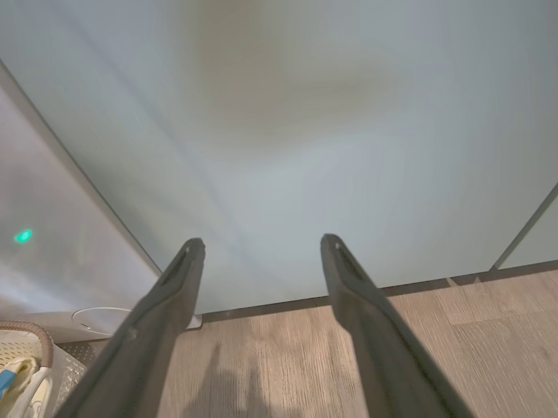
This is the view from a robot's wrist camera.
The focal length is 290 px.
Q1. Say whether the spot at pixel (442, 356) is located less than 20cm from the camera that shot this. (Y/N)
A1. N

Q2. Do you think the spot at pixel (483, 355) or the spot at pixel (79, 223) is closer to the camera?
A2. spot at pixel (79, 223)

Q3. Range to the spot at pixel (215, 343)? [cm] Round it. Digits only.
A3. 45

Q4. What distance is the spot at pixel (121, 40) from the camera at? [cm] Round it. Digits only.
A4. 14

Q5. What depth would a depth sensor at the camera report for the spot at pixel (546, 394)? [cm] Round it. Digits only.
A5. 36

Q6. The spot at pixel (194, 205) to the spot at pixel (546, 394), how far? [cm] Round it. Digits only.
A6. 50

